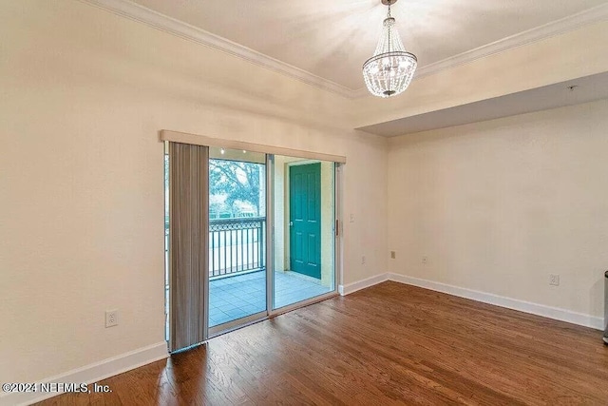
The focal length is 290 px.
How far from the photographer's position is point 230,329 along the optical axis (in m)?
3.06

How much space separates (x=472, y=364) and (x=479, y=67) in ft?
9.53

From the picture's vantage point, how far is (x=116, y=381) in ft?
7.27

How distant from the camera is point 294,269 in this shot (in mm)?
4703

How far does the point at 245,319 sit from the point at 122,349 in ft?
4.03

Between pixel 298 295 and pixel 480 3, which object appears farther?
pixel 298 295

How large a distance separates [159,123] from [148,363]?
81.6 inches

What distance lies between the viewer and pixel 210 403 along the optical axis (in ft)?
6.50

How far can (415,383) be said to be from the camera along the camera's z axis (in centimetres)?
219

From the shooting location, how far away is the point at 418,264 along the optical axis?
4.57 m

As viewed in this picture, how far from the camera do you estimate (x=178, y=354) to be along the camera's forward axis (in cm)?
259

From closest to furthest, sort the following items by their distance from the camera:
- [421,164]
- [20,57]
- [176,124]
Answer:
[20,57] < [176,124] < [421,164]

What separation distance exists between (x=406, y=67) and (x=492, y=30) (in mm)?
1356

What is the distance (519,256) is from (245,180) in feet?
11.5

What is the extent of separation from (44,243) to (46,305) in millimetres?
440

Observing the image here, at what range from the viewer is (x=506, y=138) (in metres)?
3.64

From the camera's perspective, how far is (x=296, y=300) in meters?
3.84

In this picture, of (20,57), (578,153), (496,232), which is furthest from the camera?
(496,232)

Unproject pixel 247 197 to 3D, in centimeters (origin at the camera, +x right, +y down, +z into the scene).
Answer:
(-66, -7, 336)

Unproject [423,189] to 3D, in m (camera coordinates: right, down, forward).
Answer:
(1.88, -0.21, 4.51)

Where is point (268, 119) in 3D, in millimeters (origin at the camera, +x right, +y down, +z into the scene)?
(-411, -964, 3297)

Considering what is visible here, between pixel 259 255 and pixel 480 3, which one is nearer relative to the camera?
pixel 480 3

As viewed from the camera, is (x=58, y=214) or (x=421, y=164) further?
(x=421, y=164)
